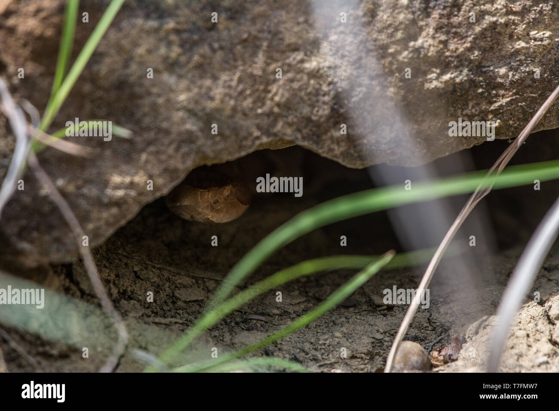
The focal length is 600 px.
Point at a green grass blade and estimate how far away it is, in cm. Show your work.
Pixel: (284, 279)
Endpoints: (148, 368), (456, 250)
Size in the image = √((456 - 148)² + (368 - 250)²) = 330 px
Physical size ≈ 9.4 cm
Depth = focal length × physical size / size in the image = 600 × 9.4 / 330 = 17.1 cm
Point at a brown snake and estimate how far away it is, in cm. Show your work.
Pixel: (210, 195)
Endpoints: (165, 200), (250, 191)
Size in the image = √((250 - 165)² + (200 - 191)²) = 85 px
Physical size ≈ 3.6 cm
Depth = focal length × physical size / size in the image = 600 × 3.6 / 85 = 25.4 cm
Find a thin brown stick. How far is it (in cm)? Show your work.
Pixel: (86, 262)
Endpoints: (34, 152), (123, 352)
Size in the image = √((123 - 34)² + (352 - 152)²) = 219 px
Physical size ≈ 6.6 cm
Depth = focal length × physical size / size in the image = 600 × 6.6 / 219 = 18.1 cm
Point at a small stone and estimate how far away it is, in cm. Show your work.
Pixel: (411, 358)
Endpoints: (395, 357), (430, 360)
Size in the image = √((430 - 395)² + (360 - 357)²) = 35 px
Physical size ≈ 1.1 cm
Depth = focal length × physical size / size in the image = 600 × 1.1 / 35 = 18.9 cm
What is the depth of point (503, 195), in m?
0.288
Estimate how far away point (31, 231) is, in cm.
17.9
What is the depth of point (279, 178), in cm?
29.4
